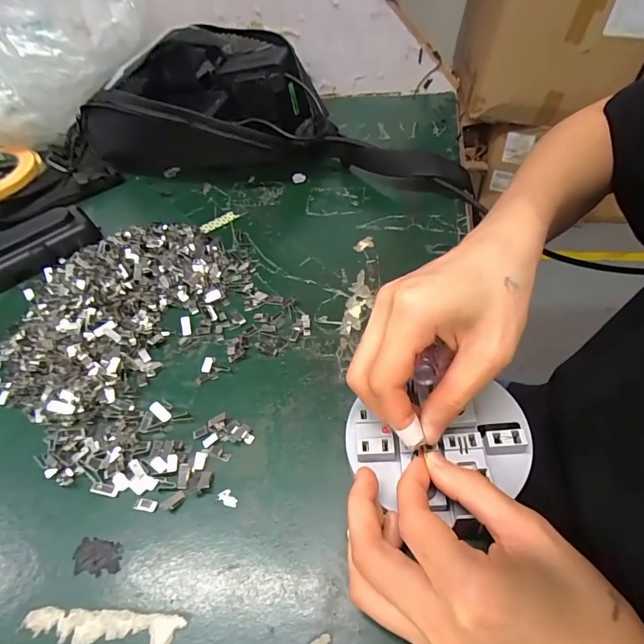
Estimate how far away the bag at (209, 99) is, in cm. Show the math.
Endpoints: (79, 125), (337, 127)
Real span ≈ 26.9 cm
Apparent span = √((337 - 79)² + (127 - 125)²) = 258 px
Focal length ≈ 420 px
Depth = focal length × real span / apparent span = 420 × 26.9 / 258 = 43.8 cm
